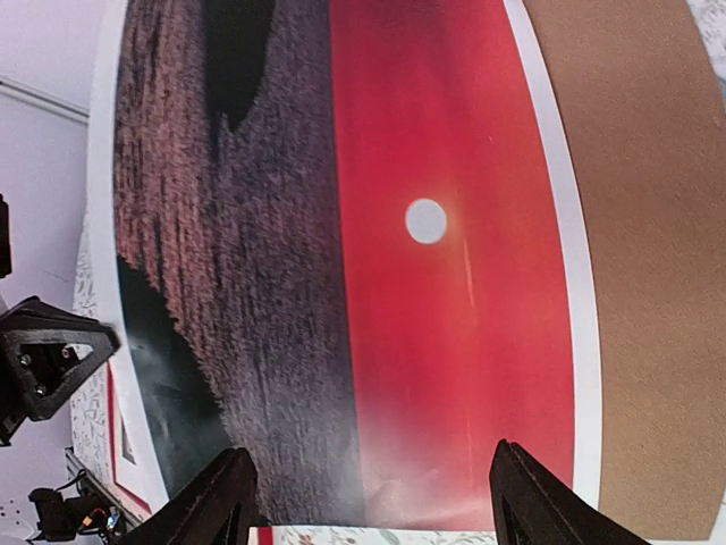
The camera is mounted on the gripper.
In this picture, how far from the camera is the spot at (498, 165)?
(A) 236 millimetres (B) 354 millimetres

A

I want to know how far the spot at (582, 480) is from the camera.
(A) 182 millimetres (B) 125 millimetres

A

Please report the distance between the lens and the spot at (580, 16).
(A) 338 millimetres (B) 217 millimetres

B

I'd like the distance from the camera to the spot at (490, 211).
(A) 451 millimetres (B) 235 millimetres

B

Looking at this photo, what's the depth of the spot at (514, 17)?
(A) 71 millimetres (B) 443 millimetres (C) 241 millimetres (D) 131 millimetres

C

